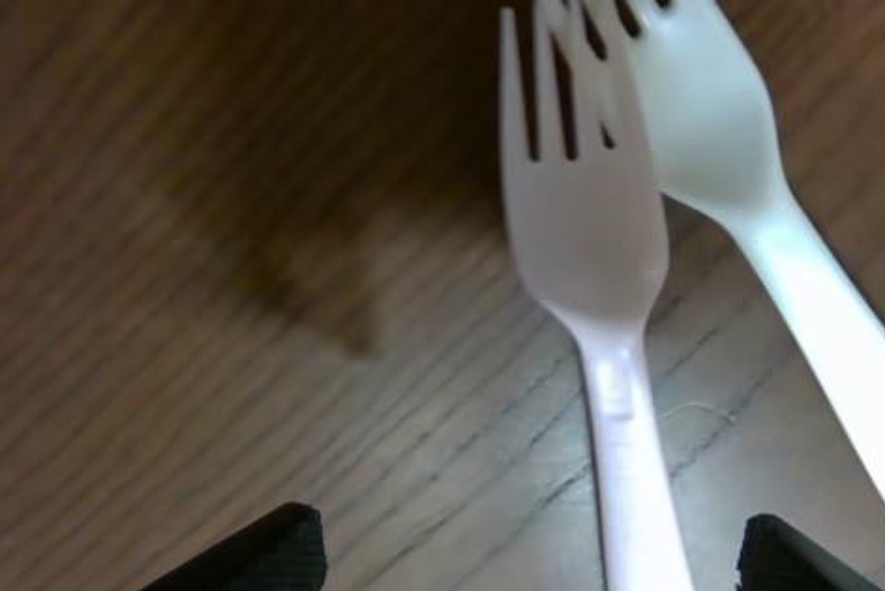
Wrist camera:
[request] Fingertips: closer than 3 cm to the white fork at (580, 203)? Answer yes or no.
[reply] no
